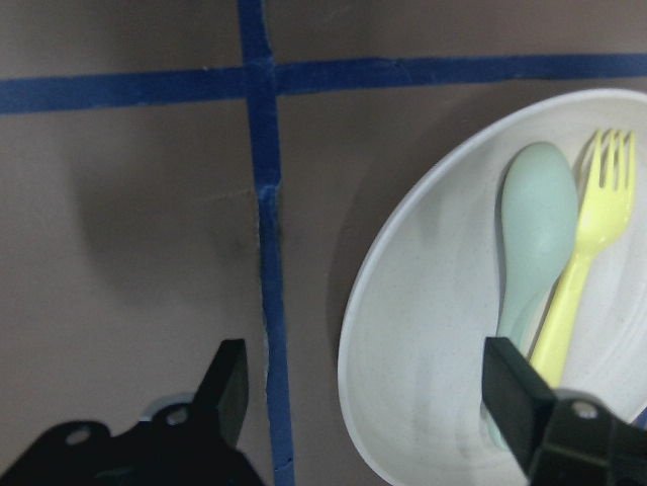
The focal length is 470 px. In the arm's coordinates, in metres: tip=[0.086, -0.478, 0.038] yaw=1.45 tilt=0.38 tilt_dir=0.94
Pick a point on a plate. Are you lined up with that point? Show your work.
Plate: at (421, 314)
Going straight down, the gripper lands at: (351, 334)
Error right in the picture ≈ 0.044 m
Error up in the picture ≈ -0.017 m, ignoring height (the point only appears above the landing spot because of the viewpoint)
Picture right, in the arm's axes = (cos(yaw), sin(yaw)) = (cos(1.45), sin(1.45)) = (0.121, 0.993)
Picture up, in the arm's axes = (-sin(yaw), cos(yaw)) = (-0.993, 0.121)
Move = error right · picture right + error up · picture up = 0.044 · (0.121, 0.993) + (-0.017) · (-0.993, 0.121) = (0.022, 0.042) m
New position = tip + move = (0.086, -0.478) + (0.022, 0.042) = (0.108, -0.436) m
Length of the move = √(0.022² + 0.042²) = 0.047 m
Lined up (within 0.02 m)? 0.047 ≥ 0.02, so no
